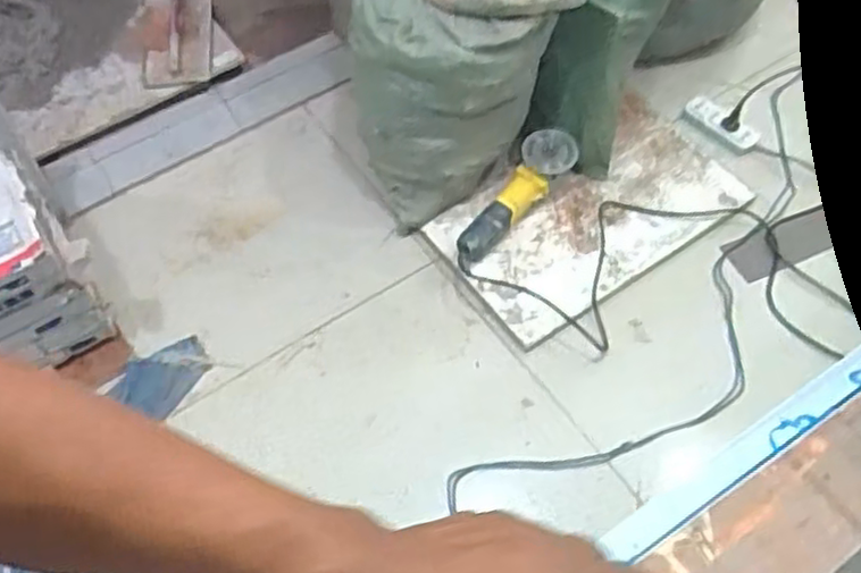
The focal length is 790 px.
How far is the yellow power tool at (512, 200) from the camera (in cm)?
145.3
